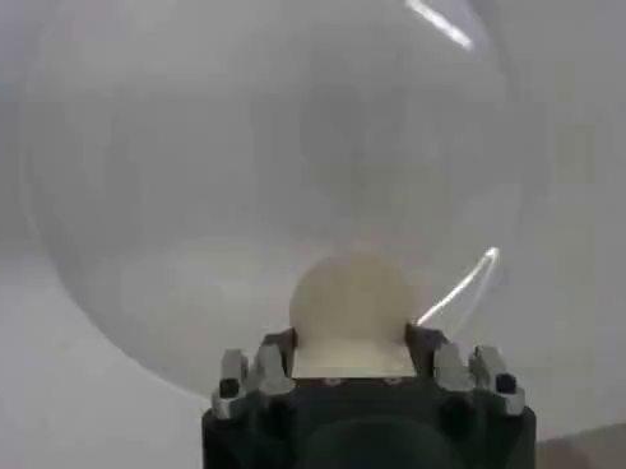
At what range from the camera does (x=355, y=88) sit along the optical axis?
28.3cm

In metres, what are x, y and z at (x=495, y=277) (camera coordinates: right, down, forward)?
(0.143, 0.033, 0.318)

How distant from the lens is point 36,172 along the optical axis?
243 millimetres

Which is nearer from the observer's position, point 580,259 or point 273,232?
point 273,232

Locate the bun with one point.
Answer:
[352, 314]

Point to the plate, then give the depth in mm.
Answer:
(179, 193), 268 mm

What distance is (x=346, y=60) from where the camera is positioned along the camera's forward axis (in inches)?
11.00

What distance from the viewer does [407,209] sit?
29.8cm

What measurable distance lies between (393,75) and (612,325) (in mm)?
286

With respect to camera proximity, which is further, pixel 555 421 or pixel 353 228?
pixel 555 421

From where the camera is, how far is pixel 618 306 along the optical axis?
1.132 ft

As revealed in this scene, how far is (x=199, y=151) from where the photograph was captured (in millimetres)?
268

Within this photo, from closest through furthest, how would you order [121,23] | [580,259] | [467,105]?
[121,23] → [467,105] → [580,259]

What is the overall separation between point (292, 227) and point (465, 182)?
132 mm

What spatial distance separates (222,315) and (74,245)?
0.323ft

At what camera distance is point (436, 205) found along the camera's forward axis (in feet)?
0.987

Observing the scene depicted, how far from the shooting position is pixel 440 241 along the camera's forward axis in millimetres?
304

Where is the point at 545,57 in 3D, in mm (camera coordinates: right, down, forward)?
(180, -137, 313)

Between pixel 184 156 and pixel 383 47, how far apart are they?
15.1 centimetres
